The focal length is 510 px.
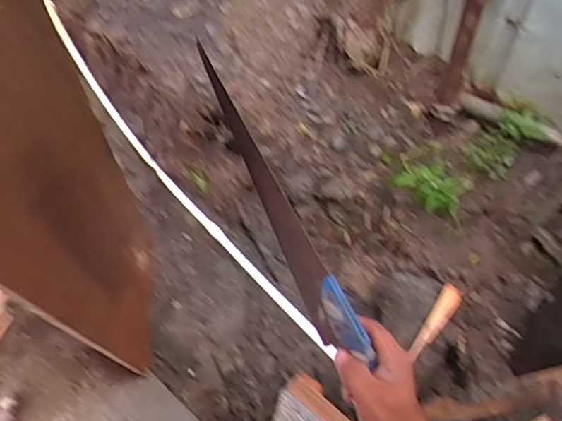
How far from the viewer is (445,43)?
130.5 centimetres

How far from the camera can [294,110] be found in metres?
1.41

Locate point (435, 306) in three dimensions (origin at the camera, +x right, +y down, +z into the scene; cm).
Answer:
(37.3, 23.0, 122.1)

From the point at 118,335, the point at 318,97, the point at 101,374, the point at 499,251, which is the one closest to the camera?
the point at 118,335

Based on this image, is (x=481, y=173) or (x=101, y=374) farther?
(x=481, y=173)

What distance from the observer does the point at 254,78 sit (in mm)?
1393

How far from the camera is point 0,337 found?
0.94m

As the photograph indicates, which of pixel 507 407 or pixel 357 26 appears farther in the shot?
pixel 357 26

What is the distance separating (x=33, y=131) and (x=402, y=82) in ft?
3.42

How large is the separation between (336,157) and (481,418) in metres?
0.73

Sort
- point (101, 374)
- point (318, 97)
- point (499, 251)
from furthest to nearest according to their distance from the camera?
point (318, 97) > point (499, 251) > point (101, 374)

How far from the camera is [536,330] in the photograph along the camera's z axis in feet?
3.70

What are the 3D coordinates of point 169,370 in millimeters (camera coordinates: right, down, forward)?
(-298, 428, 1359)

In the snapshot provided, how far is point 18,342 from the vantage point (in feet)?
3.26

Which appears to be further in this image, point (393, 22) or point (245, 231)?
point (245, 231)

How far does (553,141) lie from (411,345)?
0.62m

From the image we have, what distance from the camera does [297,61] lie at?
141.0 centimetres

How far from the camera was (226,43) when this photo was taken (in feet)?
4.74

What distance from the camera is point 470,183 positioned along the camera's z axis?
1301 millimetres

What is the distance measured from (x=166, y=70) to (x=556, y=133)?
1.04 metres

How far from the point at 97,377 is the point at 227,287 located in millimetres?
589

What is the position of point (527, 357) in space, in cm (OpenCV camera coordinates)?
(56.7, 33.8, 116.9)

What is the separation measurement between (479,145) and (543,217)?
25.2cm
